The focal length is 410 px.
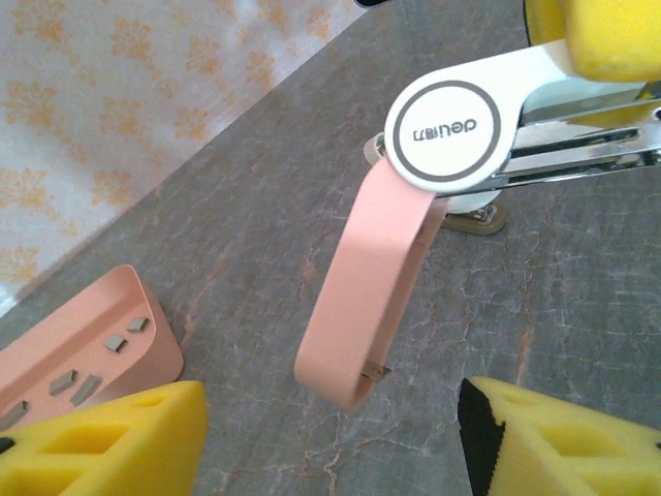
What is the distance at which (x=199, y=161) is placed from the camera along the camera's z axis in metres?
0.57

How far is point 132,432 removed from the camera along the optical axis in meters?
0.07

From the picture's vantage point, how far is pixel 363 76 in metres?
0.55

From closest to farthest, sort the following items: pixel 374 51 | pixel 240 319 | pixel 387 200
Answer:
pixel 387 200 < pixel 240 319 < pixel 374 51

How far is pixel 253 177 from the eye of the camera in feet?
1.56

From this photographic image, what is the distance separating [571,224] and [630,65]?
0.23 metres

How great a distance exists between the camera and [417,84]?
8.4 centimetres

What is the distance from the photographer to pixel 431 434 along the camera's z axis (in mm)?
212

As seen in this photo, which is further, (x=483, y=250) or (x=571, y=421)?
(x=483, y=250)

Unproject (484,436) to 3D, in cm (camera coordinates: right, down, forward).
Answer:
(3.0, 3.6, 7.7)

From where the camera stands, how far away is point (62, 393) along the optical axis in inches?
13.62

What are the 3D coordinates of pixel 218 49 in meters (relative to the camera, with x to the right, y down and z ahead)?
(-0.153, -0.286, 0.577)

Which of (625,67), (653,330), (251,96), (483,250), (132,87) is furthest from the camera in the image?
(251,96)

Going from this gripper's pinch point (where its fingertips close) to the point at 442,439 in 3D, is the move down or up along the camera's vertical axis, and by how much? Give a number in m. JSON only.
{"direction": "down", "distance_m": 0.064}

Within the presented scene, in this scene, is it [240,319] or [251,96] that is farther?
[251,96]

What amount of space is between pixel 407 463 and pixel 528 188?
211 mm

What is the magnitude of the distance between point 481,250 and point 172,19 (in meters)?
0.50

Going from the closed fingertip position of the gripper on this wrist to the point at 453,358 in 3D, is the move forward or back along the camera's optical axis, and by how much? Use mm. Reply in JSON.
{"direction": "forward", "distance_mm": 142}

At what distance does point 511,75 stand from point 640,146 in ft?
0.10

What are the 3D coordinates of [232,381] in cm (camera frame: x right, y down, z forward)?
(-6.5, 9.4, 28.6)

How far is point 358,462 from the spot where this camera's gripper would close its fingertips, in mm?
148

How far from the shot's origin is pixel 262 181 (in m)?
0.46

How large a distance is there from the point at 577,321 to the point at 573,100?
180 mm

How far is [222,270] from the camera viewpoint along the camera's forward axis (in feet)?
1.24

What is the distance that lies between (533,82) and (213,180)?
47.4 cm

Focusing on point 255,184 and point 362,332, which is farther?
point 255,184

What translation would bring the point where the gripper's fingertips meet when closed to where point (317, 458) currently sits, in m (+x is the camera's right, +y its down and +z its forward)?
(-0.006, 0.083, 0.133)
